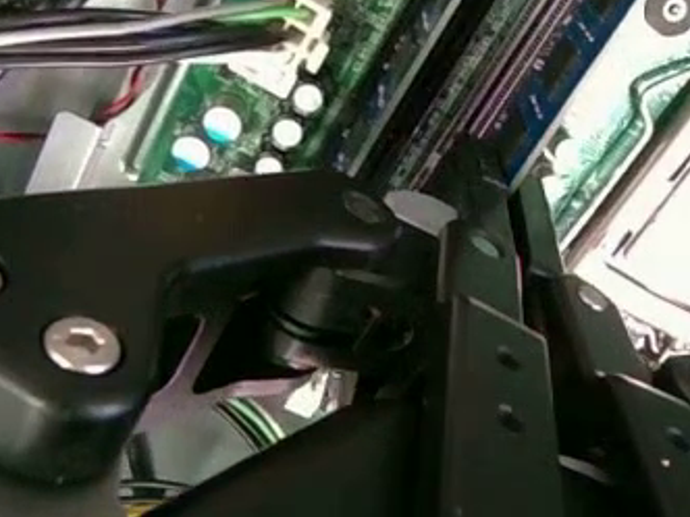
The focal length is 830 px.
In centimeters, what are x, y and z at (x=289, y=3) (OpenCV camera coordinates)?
(-0.9, -4.4, 14.3)

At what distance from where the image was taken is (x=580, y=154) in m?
0.178

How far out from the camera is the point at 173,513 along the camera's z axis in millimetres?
68

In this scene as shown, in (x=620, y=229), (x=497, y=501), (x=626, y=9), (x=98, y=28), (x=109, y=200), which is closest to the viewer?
(x=497, y=501)

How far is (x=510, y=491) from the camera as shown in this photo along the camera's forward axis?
73mm

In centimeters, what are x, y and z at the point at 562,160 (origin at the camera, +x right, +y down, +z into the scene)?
(4.8, -2.2, 17.9)

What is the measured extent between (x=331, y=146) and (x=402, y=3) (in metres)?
0.033

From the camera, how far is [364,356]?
0.360ft

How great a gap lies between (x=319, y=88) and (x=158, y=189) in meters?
0.072

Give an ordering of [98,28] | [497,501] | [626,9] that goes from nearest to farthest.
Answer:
[497,501] → [98,28] → [626,9]

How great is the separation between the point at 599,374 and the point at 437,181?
0.067m

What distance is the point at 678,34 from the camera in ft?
0.538

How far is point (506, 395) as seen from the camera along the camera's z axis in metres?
0.086

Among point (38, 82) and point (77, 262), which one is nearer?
point (77, 262)

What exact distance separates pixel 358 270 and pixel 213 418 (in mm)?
134

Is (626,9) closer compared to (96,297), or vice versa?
(96,297)

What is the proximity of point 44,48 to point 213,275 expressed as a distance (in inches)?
1.99

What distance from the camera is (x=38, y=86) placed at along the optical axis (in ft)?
0.632

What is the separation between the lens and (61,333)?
74mm

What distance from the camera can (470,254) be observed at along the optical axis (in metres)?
0.116

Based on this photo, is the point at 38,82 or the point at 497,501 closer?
the point at 497,501

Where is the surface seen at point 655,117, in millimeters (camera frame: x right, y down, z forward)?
(68, -31, 173)
